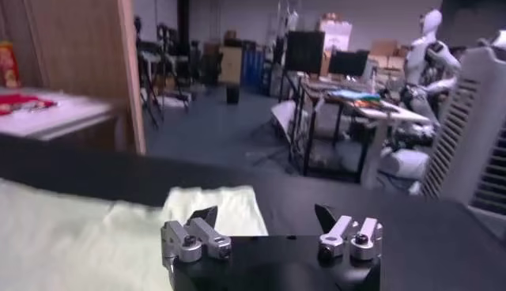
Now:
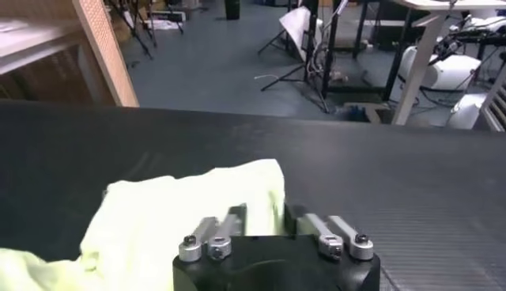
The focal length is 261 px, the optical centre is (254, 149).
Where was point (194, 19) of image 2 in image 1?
[198, 100]
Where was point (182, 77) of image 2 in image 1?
[182, 147]
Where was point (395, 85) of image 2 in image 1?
[363, 170]
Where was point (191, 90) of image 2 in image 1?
[190, 159]
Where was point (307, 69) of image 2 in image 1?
[291, 151]
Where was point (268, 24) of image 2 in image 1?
[261, 111]
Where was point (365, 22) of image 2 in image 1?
[342, 117]
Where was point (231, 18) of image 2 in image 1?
[230, 102]
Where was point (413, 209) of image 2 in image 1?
[314, 212]
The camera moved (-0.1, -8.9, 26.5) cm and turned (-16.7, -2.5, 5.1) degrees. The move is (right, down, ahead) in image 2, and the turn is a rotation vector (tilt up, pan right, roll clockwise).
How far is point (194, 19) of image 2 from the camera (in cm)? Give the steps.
Match in image 1: (198, 100)
Lens distortion: small
Without the rotation = (198, 100) rotated by (16.7, 2.5, -5.1) degrees = (197, 21)
Disparity in x = 197 - 194 = 3 px, too small to triangulate
Depth ≈ 458.7 cm
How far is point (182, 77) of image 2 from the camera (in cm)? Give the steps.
Match in image 1: (182, 147)
Lens distortion: small
Without the rotation = (182, 147) rotated by (16.7, 2.5, -5.1) degrees = (188, 75)
Disparity in x = 188 - 182 = 6 px, too small to triangulate
Depth ≈ 253.3 cm
